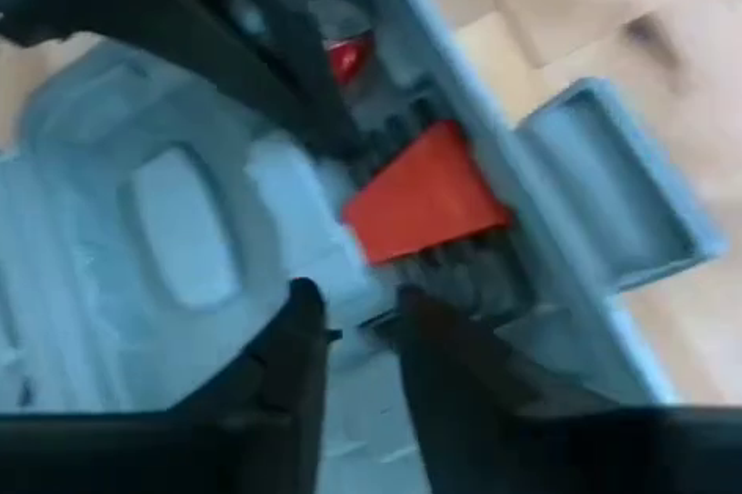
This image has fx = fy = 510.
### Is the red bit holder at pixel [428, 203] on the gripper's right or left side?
I'm going with right.

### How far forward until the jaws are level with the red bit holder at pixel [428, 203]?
Approx. 3.0 centimeters.

